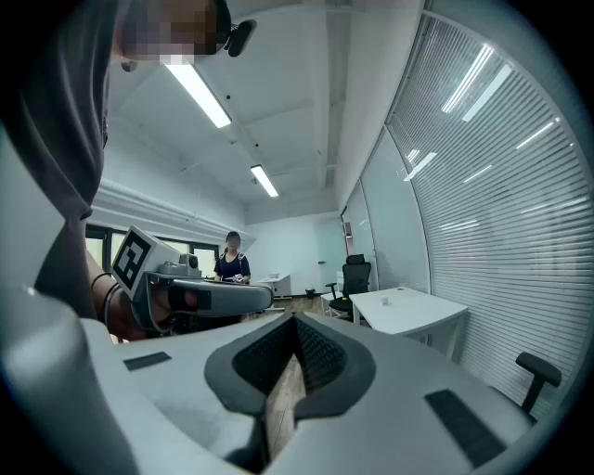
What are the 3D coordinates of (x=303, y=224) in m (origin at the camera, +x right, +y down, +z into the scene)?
(0.164, -0.567, 4.169)

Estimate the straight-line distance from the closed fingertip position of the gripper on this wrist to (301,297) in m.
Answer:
4.12

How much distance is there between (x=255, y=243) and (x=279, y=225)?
0.94 meters

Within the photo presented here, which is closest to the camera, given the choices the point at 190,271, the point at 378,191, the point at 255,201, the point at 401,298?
the point at 190,271

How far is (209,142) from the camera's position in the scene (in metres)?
1.89

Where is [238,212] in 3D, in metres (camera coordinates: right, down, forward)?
(-1.795, -0.911, 4.012)

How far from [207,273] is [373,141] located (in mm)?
3979

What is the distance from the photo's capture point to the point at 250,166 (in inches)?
109.33

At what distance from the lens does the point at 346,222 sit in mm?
3957

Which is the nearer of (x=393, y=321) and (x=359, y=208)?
(x=393, y=321)

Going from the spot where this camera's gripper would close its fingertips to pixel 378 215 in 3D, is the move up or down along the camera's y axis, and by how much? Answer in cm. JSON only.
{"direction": "up", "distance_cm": 41.6}

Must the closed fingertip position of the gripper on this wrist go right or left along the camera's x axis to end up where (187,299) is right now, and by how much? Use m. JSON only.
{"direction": "left", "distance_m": 0.099}

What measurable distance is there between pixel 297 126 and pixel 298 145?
47.0 cm

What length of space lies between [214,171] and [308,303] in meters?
3.86

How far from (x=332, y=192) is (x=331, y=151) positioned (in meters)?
1.47

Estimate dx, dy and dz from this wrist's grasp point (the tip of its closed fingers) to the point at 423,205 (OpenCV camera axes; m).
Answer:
(0.970, -0.341, 0.738)

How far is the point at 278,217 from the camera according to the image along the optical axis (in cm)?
431.0

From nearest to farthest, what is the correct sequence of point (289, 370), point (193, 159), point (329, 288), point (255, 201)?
1. point (289, 370)
2. point (193, 159)
3. point (329, 288)
4. point (255, 201)

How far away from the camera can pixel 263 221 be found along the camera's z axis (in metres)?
4.37

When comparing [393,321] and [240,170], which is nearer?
[393,321]

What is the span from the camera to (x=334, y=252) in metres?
3.93

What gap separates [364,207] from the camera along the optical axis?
84.37 inches

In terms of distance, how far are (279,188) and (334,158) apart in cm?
182.8

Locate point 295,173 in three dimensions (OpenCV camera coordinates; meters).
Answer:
(-0.051, -1.842, 3.469)

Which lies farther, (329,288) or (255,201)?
(255,201)

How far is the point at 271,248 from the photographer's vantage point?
422.3cm

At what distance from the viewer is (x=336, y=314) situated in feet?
7.70
